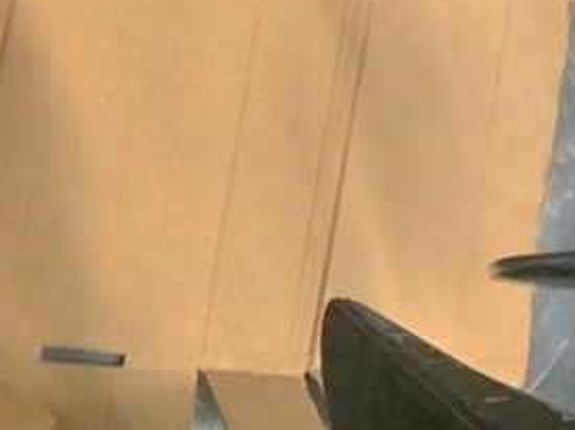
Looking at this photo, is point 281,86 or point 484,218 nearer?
point 281,86

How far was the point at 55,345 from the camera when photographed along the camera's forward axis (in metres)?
0.250

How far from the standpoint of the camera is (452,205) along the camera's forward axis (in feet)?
1.269

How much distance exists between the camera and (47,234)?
245 mm

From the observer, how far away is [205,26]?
0.283m

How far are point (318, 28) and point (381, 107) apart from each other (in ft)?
0.144

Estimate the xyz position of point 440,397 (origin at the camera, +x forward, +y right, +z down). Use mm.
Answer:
(105, 16, 20)

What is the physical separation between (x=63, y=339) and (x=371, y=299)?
0.451ft

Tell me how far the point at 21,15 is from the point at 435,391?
0.170 meters

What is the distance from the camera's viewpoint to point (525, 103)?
421 mm

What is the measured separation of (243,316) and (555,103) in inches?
8.09

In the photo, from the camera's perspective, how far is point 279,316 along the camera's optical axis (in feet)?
1.039

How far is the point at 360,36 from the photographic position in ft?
1.109

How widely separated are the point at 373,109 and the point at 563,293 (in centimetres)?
16.5

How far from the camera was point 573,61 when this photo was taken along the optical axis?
449 millimetres

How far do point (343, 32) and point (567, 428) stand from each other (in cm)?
24.9

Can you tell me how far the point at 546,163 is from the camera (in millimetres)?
439

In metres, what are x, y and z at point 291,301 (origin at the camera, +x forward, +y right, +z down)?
(0.321, 0.000, 0.030)

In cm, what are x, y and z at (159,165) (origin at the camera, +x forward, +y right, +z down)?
(27.4, -3.9, -1.5)
